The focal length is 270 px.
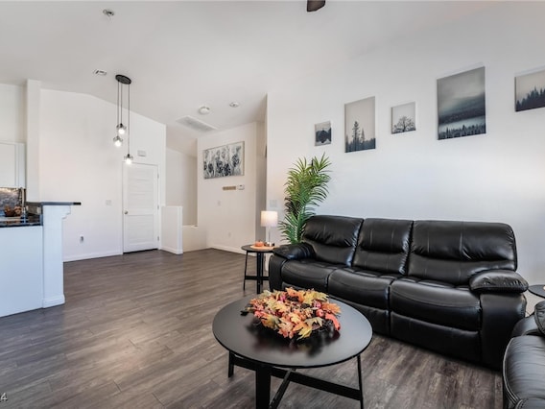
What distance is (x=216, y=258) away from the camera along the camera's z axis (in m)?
5.57

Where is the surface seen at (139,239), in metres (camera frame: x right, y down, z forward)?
(-3.04, 0.80, 6.11)

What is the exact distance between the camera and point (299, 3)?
9.22ft

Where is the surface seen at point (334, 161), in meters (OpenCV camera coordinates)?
(0.86, -0.60, 3.92)

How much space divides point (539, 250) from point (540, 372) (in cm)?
197

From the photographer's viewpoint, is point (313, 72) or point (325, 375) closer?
point (325, 375)

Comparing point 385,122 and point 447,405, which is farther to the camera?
point 385,122

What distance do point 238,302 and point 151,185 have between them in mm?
5264

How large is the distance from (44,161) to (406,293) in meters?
6.04

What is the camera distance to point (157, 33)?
3.31 meters

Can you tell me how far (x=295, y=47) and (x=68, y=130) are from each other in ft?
14.8

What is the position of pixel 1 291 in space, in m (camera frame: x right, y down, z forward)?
(-2.77, 0.89, 2.67)

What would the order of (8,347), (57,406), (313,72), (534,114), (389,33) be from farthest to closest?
1. (313,72)
2. (389,33)
3. (534,114)
4. (8,347)
5. (57,406)

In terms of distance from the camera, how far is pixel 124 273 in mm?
4317

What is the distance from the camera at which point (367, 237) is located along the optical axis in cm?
315

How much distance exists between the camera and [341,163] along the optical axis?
3.86 metres

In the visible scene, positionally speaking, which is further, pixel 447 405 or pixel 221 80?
pixel 221 80

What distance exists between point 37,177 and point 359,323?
560cm

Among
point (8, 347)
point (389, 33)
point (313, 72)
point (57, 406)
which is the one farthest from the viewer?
point (313, 72)

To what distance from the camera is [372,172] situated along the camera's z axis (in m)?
3.58

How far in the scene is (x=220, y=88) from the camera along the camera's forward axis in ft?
15.2

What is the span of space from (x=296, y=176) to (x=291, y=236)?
856mm

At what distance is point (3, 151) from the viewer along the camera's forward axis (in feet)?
14.1
